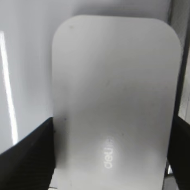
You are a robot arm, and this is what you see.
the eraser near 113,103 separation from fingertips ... 2.7 centimeters
